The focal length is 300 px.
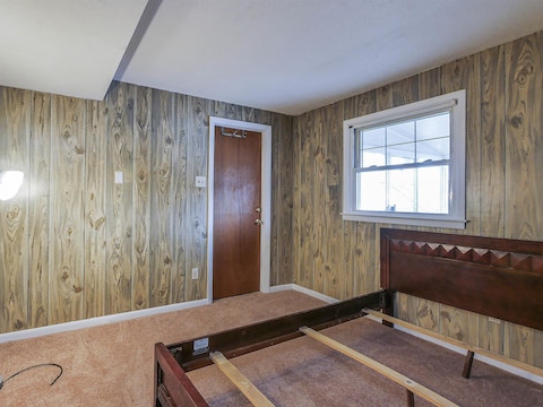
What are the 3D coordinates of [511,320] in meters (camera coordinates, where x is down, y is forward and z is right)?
(0.81, 2.25, 1.63)

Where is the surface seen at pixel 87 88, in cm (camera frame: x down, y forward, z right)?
(-100, 242, -160)

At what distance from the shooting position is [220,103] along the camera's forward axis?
3.48 m

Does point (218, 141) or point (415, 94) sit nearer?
point (415, 94)

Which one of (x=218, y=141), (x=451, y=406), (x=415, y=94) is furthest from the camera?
(x=218, y=141)

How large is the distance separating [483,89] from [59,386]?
3651mm

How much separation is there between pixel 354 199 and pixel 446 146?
1005mm

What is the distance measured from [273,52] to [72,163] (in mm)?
2041

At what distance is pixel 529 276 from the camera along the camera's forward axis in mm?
2179

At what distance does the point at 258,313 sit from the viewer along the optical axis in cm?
319

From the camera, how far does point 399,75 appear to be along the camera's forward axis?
2.86 meters

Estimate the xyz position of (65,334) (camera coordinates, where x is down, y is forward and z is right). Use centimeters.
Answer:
(117, 248, -185)

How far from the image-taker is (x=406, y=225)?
9.56 ft

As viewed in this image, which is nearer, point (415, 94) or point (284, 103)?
point (415, 94)

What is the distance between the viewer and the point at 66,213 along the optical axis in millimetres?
2568

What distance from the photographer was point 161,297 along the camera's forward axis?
121 inches

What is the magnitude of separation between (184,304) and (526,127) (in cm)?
331

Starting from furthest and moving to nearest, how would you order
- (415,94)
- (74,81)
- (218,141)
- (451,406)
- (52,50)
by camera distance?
(218,141) → (415,94) → (74,81) → (52,50) → (451,406)

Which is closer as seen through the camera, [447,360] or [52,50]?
[52,50]

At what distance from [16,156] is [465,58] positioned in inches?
149

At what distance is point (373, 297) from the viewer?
9.14ft

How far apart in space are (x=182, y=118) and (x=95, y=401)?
2.62 m

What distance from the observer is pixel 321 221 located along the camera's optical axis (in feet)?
12.3
